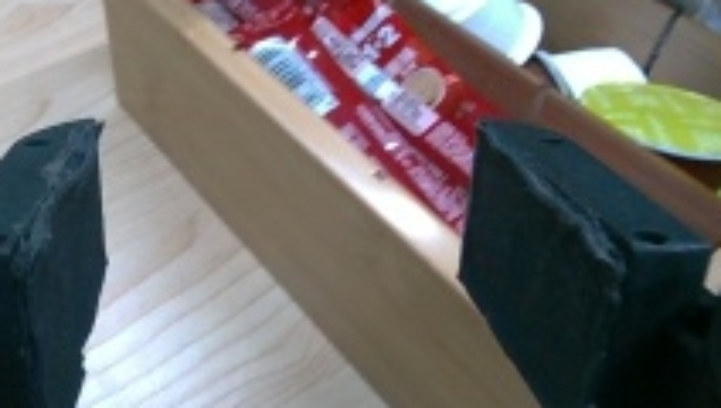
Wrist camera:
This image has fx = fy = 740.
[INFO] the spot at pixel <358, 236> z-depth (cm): 20.9
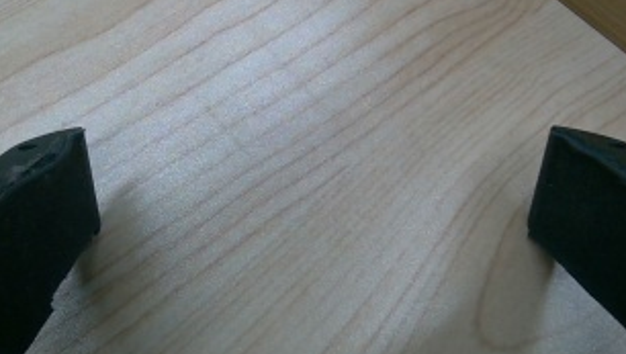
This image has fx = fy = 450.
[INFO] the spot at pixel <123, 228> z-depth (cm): 9.1
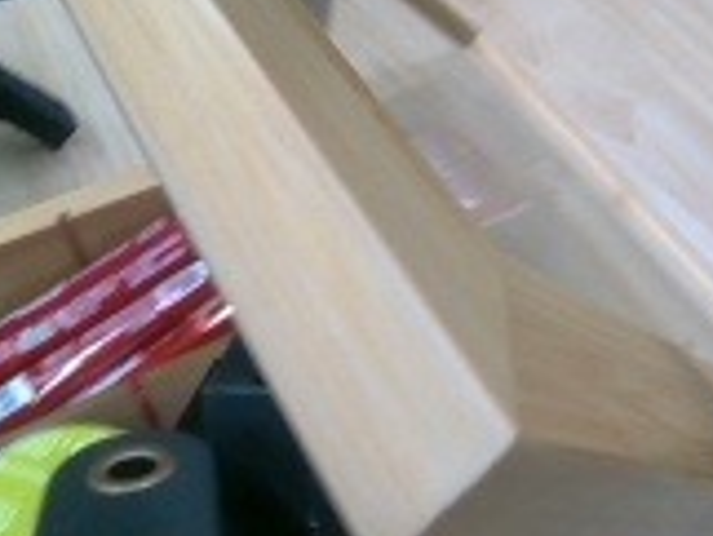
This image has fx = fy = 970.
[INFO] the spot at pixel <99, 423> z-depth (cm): 28.0
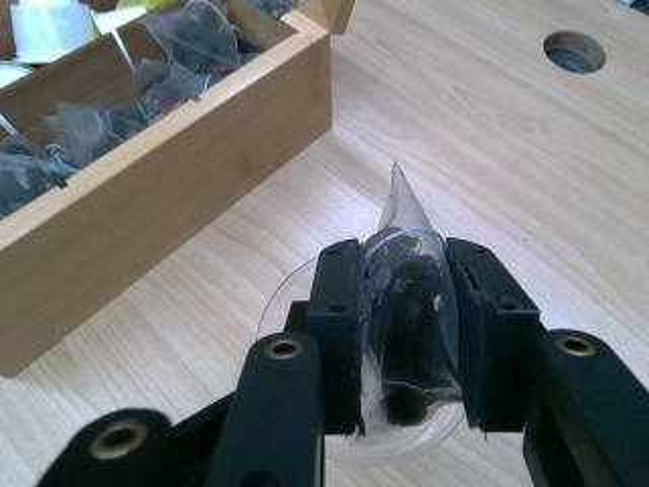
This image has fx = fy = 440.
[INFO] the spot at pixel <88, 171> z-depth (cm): 19.6
